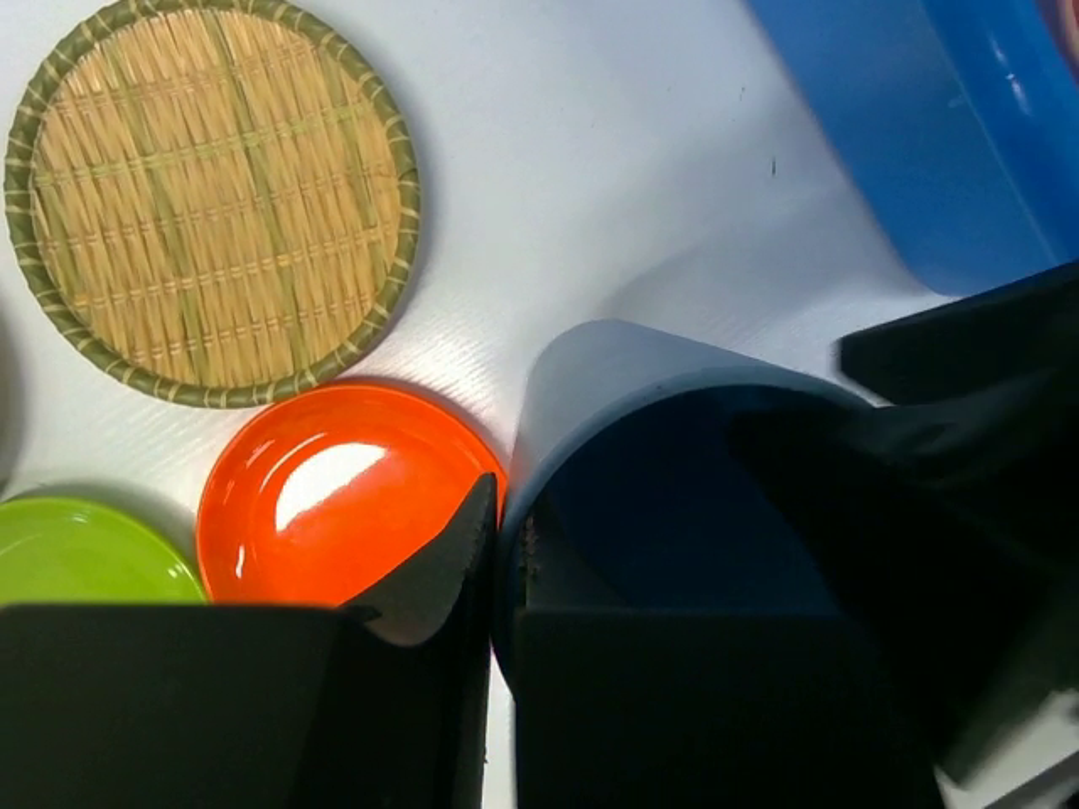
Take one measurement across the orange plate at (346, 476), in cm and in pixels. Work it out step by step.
Real span ≈ 13.8 cm
Edge pixels: (204, 579), (442, 409)
Span in the image = √((442 - 204)² + (579 - 409)²) = 292 px
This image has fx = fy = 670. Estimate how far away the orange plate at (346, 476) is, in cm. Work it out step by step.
Distance from the camera = focal length · real span / span in the image = 670 · 13.8 / 292 = 31.7 cm
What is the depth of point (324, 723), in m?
0.033
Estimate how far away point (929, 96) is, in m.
0.199
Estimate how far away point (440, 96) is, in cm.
29.8
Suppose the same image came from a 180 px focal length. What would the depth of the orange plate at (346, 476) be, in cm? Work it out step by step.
Distance from the camera = focal length · real span / span in the image = 180 · 13.8 / 292 = 8.5 cm
